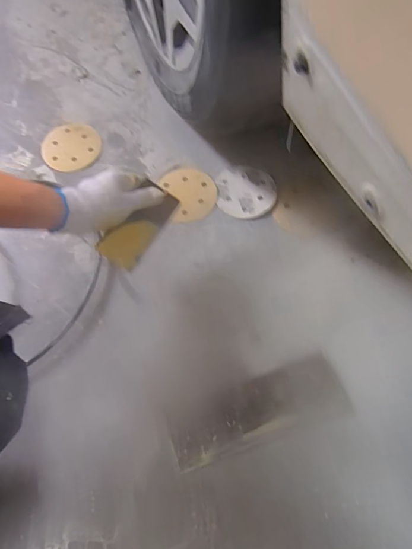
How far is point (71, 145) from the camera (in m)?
0.77
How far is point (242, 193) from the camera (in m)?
0.71
